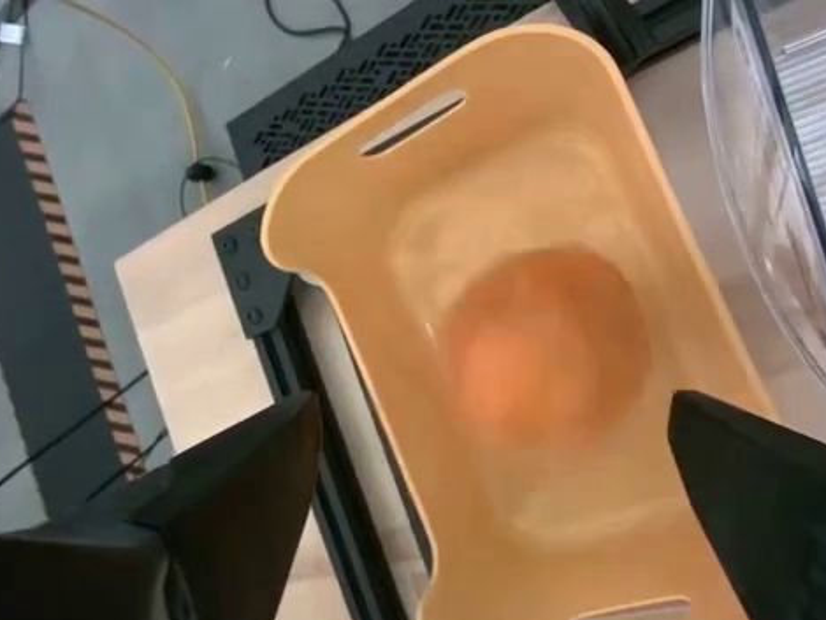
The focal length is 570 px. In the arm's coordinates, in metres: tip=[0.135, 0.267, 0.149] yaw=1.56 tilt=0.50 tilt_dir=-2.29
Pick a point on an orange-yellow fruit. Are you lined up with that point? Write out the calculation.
Orange-yellow fruit: at (545, 348)
Going straight down, the gripper lands at: (601, 353)
Offset right in the picture ≈ -0.025 m
Offset up in the picture ≈ 0.002 m
Picture right, in the arm's axes = (cos(yaw), sin(yaw)) = (cos(1.56), sin(1.56)) = (0.011, 1.000)
Picture up, in the arm's axes = (-sin(yaw), cos(yaw)) = (-1.000, 0.011)
Move = offset right × picture right + offset up × picture up = -0.025 × (0.011, 1.000) + 0.002 × (-1.000, 0.011) = (-0.002, -0.025) m
Goal = tip + move = (0.135, 0.267) + (-0.002, -0.025) = (0.133, 0.242) m
Length of the move = √((-0.002)² + (-0.025)²) = 0.025 m
Lined up (within 0.02 m)? 0.025 ≥ 0.02, so no
